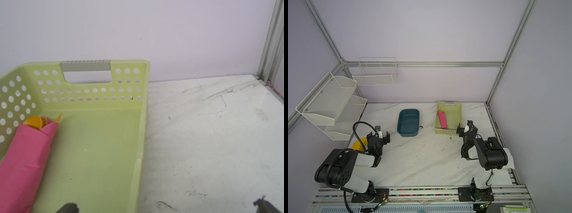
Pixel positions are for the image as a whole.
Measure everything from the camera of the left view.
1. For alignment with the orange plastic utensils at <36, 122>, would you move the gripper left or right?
Going by the photo, left.
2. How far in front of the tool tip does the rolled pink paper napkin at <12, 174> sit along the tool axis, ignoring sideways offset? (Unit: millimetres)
About 86 millimetres.
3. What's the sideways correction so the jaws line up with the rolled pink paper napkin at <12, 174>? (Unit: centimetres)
Estimate: 16.1 centimetres left.
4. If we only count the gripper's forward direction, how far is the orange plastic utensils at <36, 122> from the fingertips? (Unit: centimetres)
Roughly 17.3 centimetres ahead of the tips.
